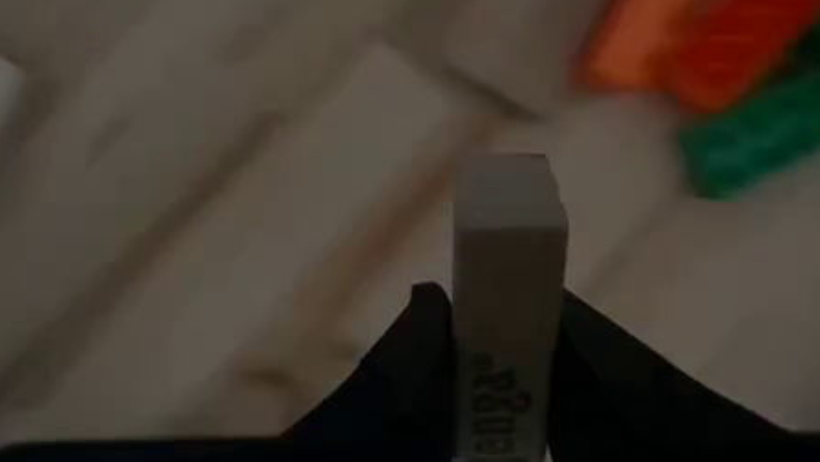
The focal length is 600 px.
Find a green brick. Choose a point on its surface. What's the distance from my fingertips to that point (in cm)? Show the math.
Where the fingertips would meet: at (501, 321), depth ~ 11.0 cm
Green brick: at (741, 145), depth ~ 24.2 cm
Forward = object depth - fingertip depth = 24.2 - 11.0 = 13.2 cm
Right of the fingertips ~ 10.9 cm
Down from the fingertips ~ -4.8 cm
Distance = sqrt(forward**2 + right**2 + down**2) = sqrt(13.2**2 + 10.9**2 + (-4.8)**2) = 17.8 cm
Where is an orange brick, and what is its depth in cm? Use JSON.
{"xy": [744, 32], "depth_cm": 23.7}
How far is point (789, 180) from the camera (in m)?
0.267
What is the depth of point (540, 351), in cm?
8.7
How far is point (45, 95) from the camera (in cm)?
23.0
